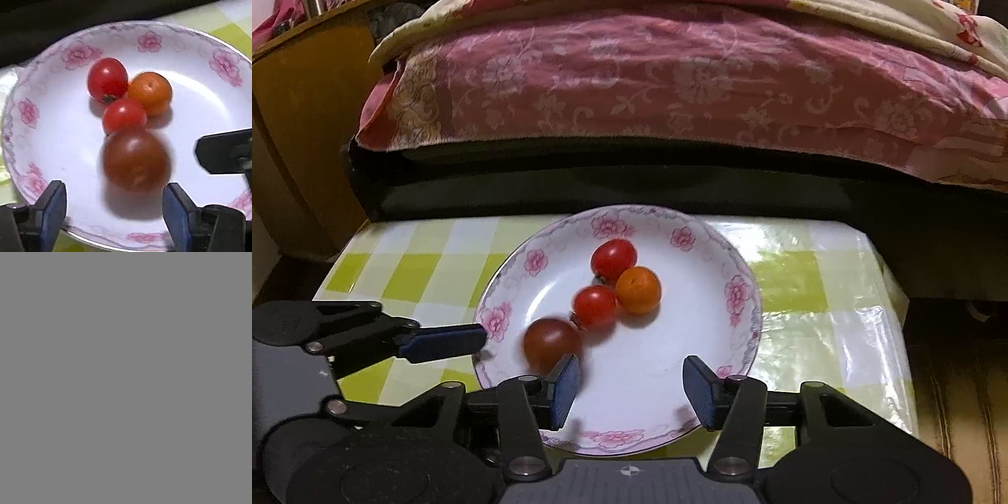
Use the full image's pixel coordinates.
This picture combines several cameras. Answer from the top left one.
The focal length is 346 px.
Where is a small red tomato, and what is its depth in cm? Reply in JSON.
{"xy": [124, 114], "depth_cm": 21.5}
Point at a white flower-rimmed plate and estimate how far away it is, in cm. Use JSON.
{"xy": [223, 65], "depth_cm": 25.3}
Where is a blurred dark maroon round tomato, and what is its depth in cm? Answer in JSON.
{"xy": [135, 159], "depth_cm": 17.8}
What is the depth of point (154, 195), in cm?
20.2
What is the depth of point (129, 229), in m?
0.183
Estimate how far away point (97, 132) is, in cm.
23.5
